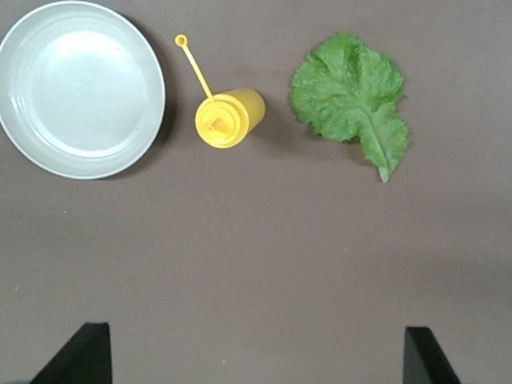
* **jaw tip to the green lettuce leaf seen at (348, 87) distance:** 42.1 centimetres
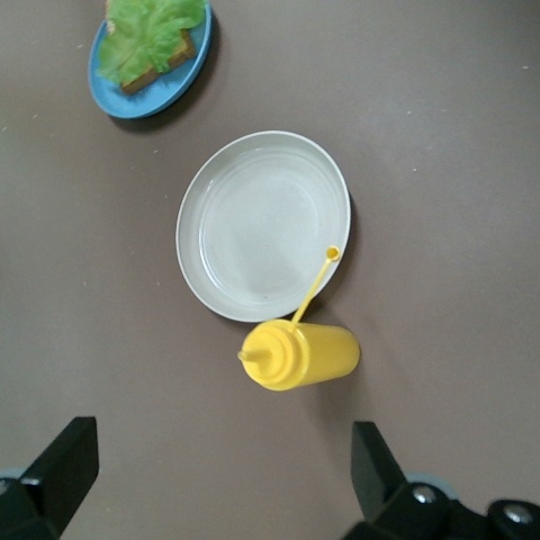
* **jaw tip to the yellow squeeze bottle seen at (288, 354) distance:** 11.6 centimetres
